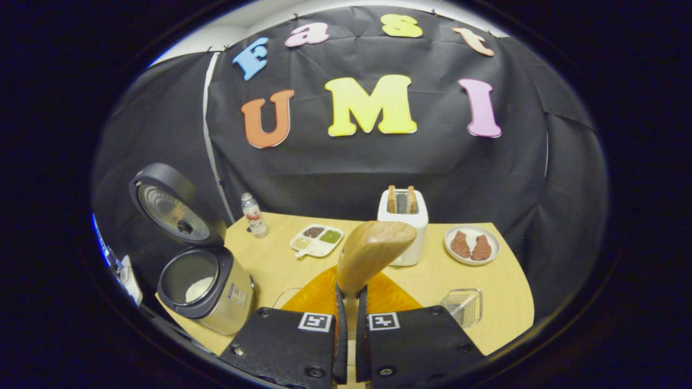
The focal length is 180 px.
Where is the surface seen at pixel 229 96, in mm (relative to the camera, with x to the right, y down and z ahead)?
(-675, -651, 647)

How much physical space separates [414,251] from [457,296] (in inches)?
7.24

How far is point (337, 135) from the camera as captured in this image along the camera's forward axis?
2.264 ft

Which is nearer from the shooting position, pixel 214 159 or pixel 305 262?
pixel 305 262

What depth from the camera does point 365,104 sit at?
61.5 cm

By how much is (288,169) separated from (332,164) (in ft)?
0.716

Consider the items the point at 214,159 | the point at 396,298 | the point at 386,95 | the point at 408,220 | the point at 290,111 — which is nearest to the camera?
the point at 396,298

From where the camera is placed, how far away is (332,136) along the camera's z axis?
0.691 metres

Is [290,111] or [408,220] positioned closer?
[408,220]

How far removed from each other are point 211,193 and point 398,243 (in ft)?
3.527

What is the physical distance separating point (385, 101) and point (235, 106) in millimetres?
771

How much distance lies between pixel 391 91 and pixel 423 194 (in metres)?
0.509

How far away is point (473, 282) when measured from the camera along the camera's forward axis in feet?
1.030

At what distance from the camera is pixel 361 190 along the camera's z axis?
2.444 ft

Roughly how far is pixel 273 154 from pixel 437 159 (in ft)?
2.418

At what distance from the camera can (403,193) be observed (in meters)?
0.535

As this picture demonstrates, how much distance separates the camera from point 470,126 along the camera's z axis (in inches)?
20.50

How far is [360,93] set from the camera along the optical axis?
0.599 meters

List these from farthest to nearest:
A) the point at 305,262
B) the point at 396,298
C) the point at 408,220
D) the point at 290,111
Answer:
the point at 290,111 → the point at 305,262 → the point at 408,220 → the point at 396,298

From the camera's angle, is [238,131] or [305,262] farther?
[238,131]

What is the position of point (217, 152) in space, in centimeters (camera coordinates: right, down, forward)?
(-78.0, -30.9, 78.3)

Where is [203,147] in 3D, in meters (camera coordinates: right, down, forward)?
(-0.820, -0.323, 0.688)

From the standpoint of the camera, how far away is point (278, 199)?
849 mm
